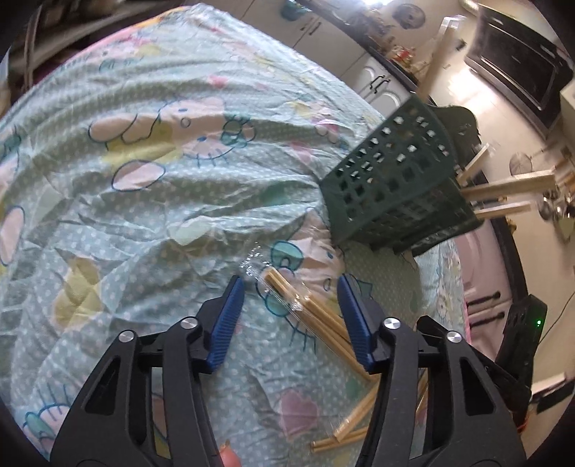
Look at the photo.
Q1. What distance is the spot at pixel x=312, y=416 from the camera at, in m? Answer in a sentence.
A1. From where the picture was taken, the spot at pixel x=312, y=416 is about 0.104 m away.

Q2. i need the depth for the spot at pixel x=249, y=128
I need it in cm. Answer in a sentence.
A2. Along the camera's viewing axis, the spot at pixel x=249, y=128 is 17.7 cm out.

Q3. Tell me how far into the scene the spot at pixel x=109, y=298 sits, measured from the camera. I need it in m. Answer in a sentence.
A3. The spot at pixel x=109, y=298 appears at a camera distance of 0.076 m.

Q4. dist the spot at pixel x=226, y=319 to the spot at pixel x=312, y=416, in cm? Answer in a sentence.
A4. As the crow flies, the spot at pixel x=226, y=319 to the spot at pixel x=312, y=416 is 9.4 cm.

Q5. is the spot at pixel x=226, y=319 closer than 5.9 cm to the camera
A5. no

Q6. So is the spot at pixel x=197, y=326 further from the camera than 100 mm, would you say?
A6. no

